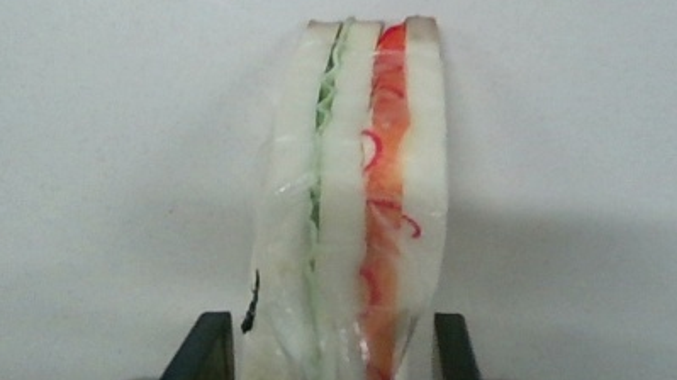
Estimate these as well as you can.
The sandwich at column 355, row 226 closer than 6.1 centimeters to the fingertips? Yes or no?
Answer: Yes
